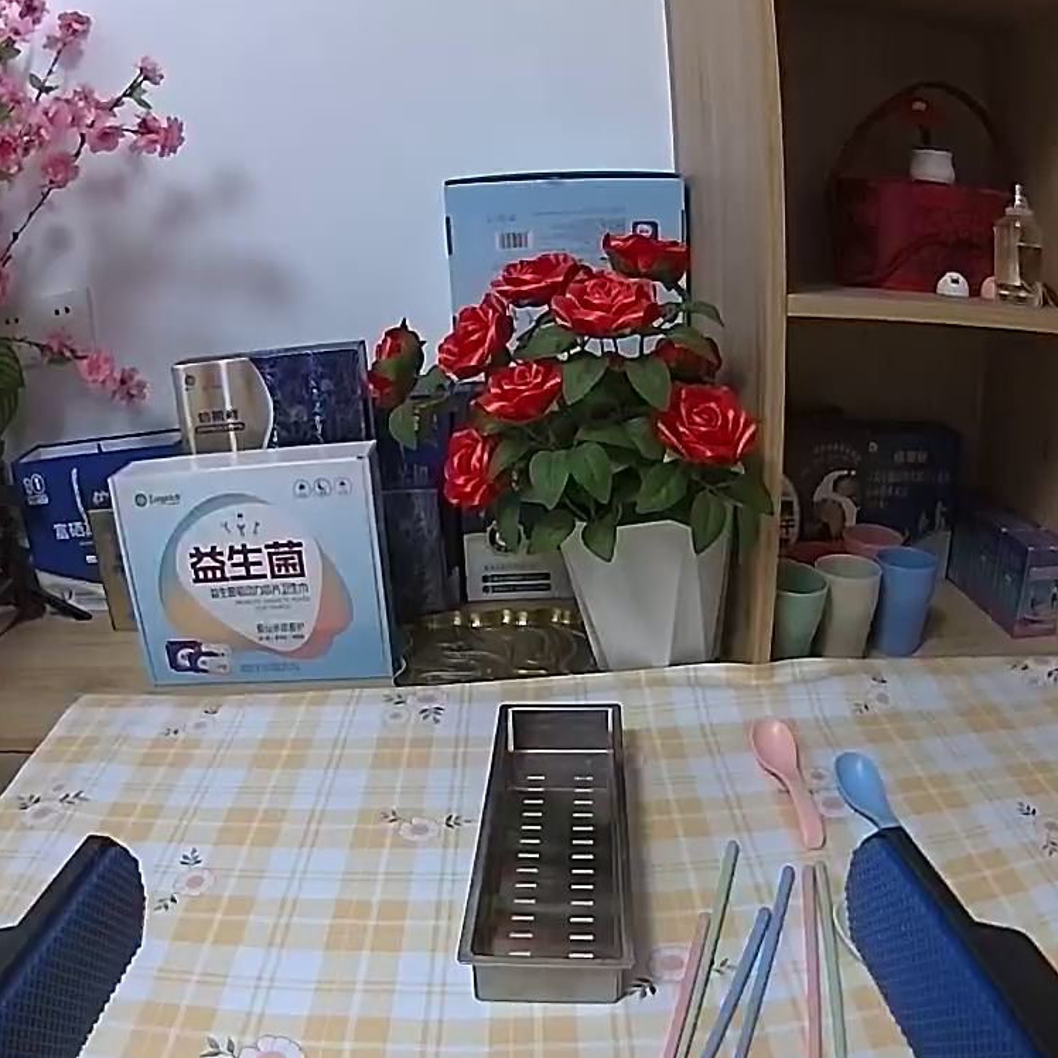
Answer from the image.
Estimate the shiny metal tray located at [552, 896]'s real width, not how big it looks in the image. It measures about 9.7 centimeters.
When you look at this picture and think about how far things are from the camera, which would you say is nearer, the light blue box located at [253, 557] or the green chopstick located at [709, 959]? It's the green chopstick.
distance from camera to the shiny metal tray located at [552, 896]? Depth: 51.7 centimeters.
